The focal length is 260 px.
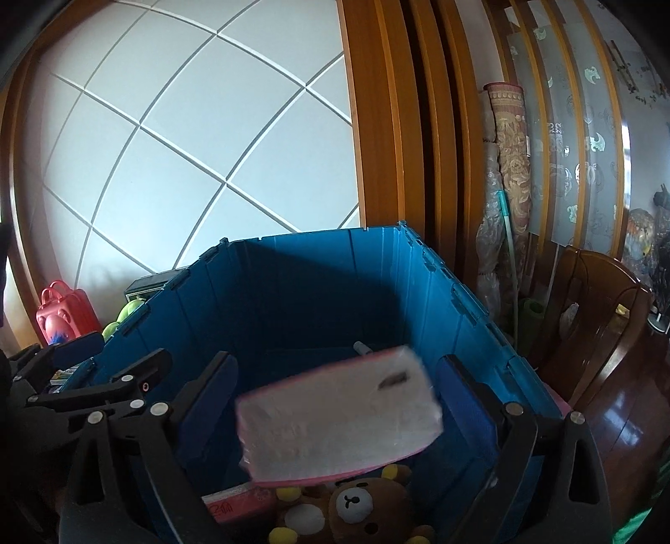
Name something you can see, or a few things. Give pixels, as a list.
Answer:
- wooden chair (602, 334)
- pink-edged white tissue pack (338, 411)
- brown bear plush (356, 506)

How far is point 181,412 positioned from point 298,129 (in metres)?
0.86

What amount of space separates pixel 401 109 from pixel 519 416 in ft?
2.71

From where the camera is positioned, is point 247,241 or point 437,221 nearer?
point 247,241

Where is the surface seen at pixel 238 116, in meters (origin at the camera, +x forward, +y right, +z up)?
(0.662, -0.313, 0.541)

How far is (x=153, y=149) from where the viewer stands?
617 mm

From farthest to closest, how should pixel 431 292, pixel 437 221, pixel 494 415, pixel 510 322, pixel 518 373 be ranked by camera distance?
pixel 510 322, pixel 437 221, pixel 431 292, pixel 518 373, pixel 494 415

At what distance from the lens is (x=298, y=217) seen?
2.800 ft

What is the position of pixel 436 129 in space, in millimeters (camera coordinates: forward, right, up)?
(687, 335, 508)

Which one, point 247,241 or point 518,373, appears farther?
point 247,241

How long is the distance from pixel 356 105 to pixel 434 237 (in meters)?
0.53

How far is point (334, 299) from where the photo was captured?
586 mm

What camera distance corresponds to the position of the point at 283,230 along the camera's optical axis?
0.86 metres

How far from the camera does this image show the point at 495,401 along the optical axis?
0.235ft

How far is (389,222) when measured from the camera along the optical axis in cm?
82.8

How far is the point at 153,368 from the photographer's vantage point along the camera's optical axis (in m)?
0.12

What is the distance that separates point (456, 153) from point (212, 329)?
89.0 centimetres

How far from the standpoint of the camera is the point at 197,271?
15.70 inches
